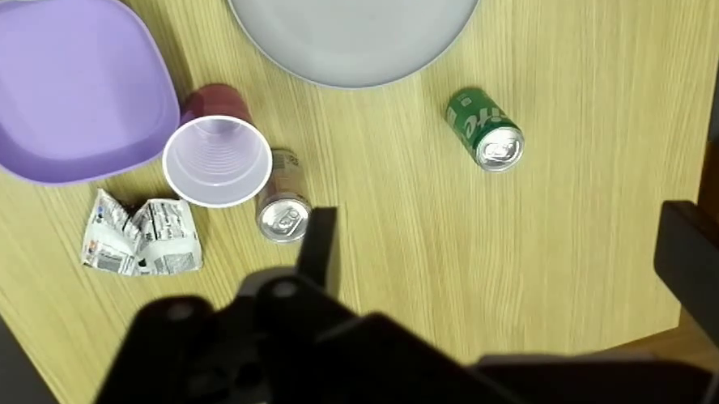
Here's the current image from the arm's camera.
Find the depth of the crumpled silver wrapper at (143, 237).
(a) 0.936 m (b) 0.651 m (c) 0.453 m
(b)
Estimate the real-world distance between the surface at (397, 116) and the green Sprite can at (484, 127).
(a) 0.226 m (b) 0.117 m
(b)
How far is it from the crumpled silver wrapper at (143, 237) over to the surface at (48, 351)?
(a) 0.760 m (b) 0.221 m (c) 0.410 m (d) 1.408 m
(b)
Give the depth of the purple square plate at (59, 86) relative to the camera.
(a) 0.575 m (b) 0.266 m
(a)
In this image, which is closer: the surface at (48, 351) or the magenta cup at (219, 162)?
(a) the surface at (48, 351) (b) the magenta cup at (219, 162)
(b)
What's the distance to the green Sprite can at (484, 127) from the camera position?
(a) 1.042 m (b) 0.592 m
(b)
From this vantage point, how far off is the surface at (397, 116)?
(a) 0.453 m (b) 0.671 m (c) 0.993 m (d) 1.469 m
(b)
Can you tell how far the surface at (644, 75) is from the camera?
(a) 0.461 m (b) 1.089 m (c) 0.709 m
(c)
